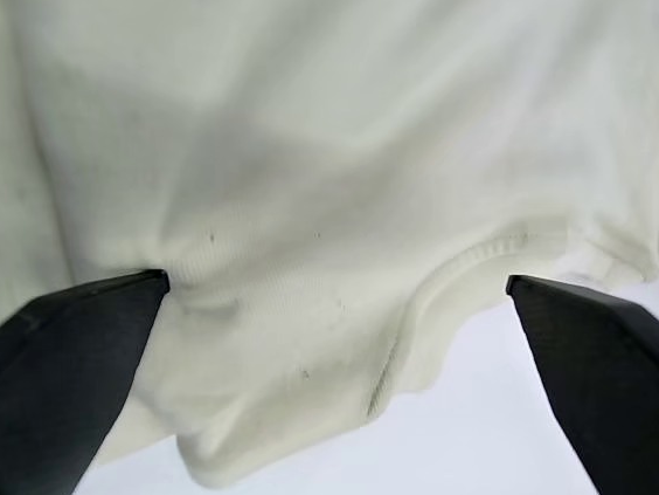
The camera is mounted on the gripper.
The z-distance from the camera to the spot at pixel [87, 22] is 7.7 cm.
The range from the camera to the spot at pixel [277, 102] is 9.4 cm.
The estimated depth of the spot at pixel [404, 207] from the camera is 11.3 cm.
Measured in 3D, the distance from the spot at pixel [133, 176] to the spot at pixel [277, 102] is 4.0 cm.
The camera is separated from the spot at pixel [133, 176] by 8.6 cm.
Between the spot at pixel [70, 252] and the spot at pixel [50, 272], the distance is 0.6 cm.
